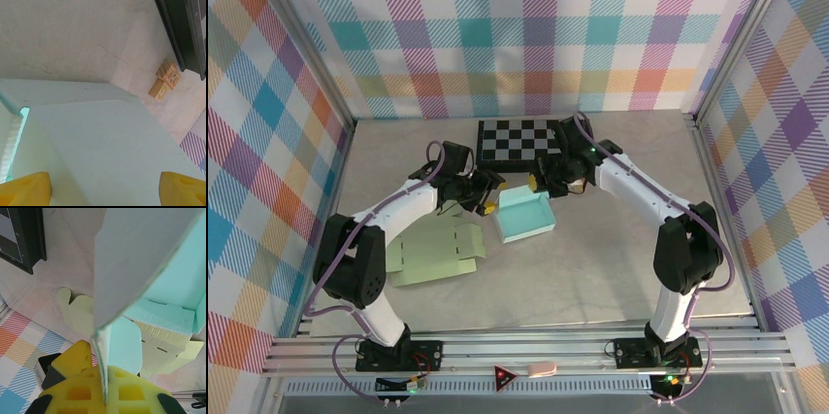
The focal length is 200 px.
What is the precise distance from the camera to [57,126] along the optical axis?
11.6cm

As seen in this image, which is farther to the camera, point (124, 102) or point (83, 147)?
point (124, 102)

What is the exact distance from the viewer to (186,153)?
707 mm

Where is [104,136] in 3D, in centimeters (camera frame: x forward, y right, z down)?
(13.2, 0.1, 2.2)

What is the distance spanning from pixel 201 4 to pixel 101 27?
11.9 centimetres

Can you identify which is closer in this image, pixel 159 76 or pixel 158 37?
pixel 158 37

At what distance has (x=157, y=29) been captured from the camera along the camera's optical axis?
0.258 m

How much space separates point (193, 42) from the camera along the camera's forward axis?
257mm

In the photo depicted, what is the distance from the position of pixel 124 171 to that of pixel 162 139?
67 millimetres

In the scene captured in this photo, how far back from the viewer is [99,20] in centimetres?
18.8

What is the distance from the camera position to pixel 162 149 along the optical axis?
0.510ft

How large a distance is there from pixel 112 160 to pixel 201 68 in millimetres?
264

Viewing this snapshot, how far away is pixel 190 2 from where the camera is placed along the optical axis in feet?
0.665

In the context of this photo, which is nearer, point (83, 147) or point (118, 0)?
point (83, 147)

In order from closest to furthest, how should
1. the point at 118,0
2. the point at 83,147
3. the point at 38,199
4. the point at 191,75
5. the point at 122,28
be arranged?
the point at 38,199, the point at 83,147, the point at 118,0, the point at 122,28, the point at 191,75

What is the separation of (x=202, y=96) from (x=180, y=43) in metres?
0.329

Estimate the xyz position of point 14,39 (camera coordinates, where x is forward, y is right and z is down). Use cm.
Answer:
(14.4, -6.4, -4.6)

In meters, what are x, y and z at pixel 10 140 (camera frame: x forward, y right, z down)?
(0.116, -0.054, 0.022)

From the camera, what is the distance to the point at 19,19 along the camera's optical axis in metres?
0.140

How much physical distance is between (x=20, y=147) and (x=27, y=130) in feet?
0.046

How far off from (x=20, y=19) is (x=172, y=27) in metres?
0.196

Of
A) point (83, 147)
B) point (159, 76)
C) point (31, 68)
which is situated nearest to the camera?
point (83, 147)

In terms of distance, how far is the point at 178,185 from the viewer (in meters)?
0.074
